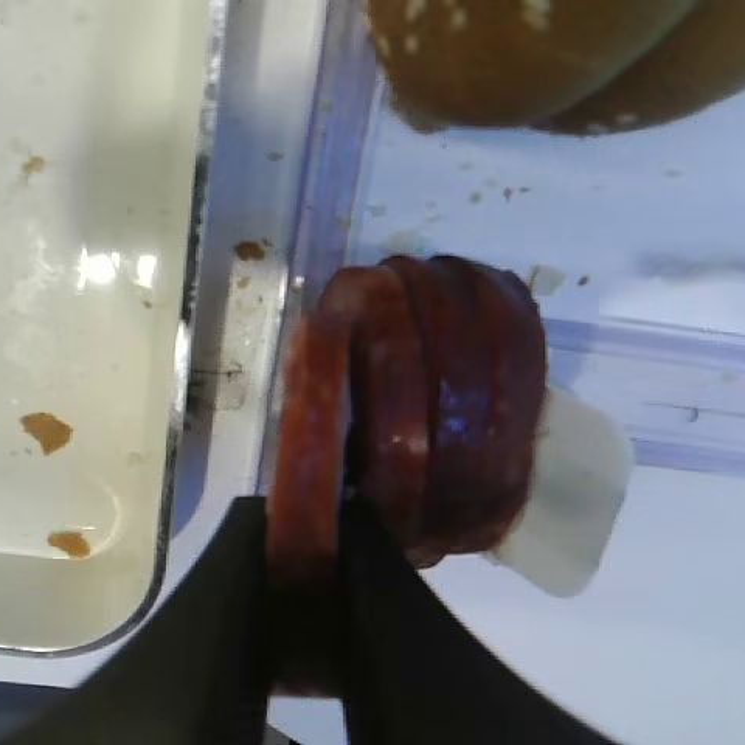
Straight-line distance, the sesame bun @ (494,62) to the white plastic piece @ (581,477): 8 centimeters.
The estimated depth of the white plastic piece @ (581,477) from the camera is 13 centimeters.
